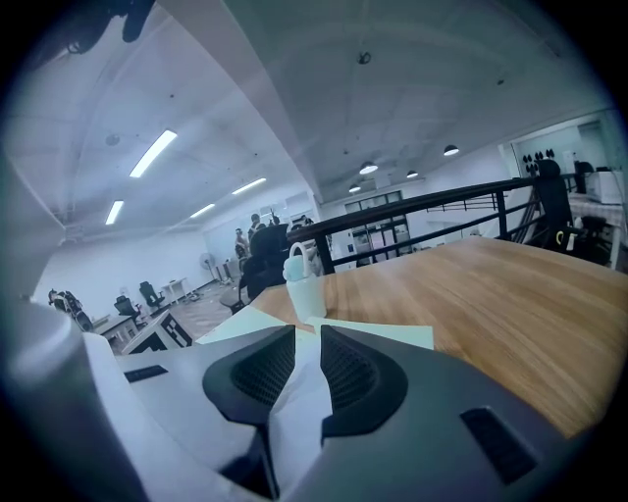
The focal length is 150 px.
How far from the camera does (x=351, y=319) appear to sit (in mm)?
351

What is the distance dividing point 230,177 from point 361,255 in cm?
457.2

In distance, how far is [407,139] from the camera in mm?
3445

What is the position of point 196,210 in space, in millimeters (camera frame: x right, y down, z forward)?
(-4207, -1514, 4534)

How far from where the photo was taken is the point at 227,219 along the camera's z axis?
5162mm

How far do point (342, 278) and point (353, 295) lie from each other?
16.6cm

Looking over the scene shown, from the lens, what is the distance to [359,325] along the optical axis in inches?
9.94

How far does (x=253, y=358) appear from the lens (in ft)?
0.209

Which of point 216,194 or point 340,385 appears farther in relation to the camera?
point 216,194

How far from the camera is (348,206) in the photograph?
19.002ft

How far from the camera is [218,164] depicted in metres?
3.090

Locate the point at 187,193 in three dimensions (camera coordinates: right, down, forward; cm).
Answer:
(-373.8, -175.4, 354.2)

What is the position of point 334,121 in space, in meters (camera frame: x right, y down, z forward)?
(0.508, -2.972, 2.711)

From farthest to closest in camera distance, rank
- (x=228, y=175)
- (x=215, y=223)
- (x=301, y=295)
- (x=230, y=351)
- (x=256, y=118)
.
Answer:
(x=215, y=223) → (x=228, y=175) → (x=256, y=118) → (x=301, y=295) → (x=230, y=351)

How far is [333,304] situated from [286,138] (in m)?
1.949

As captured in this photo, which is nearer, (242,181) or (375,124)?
(375,124)

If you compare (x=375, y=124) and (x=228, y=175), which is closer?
(x=375, y=124)

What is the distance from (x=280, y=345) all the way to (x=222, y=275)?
646.0 centimetres

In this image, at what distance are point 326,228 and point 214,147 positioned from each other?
3589 millimetres

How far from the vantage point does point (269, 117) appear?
111.5cm

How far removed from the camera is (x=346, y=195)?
5.792 metres

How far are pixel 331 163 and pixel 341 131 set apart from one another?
45.79 inches

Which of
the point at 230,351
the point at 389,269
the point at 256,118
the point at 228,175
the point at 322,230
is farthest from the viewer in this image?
the point at 228,175
